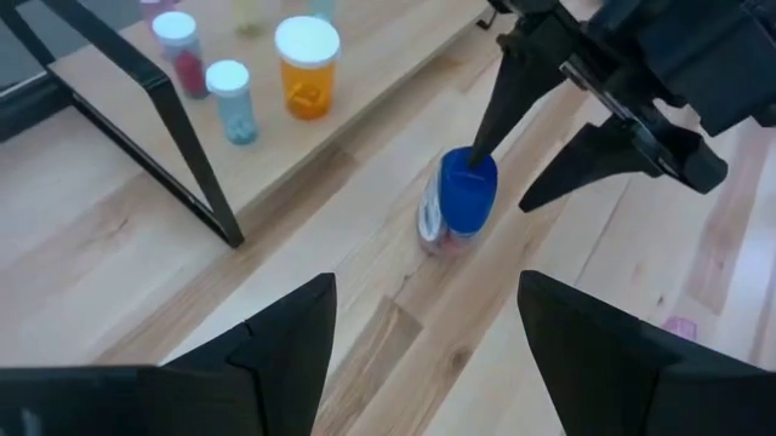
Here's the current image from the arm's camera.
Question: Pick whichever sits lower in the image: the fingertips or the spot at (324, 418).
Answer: the spot at (324, 418)

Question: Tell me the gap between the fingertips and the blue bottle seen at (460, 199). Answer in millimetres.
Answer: 172 millimetres

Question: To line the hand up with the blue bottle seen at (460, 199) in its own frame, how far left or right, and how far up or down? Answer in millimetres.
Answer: 37 millimetres to the right and 23 millimetres down

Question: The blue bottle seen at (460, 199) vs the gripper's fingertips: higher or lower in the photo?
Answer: higher

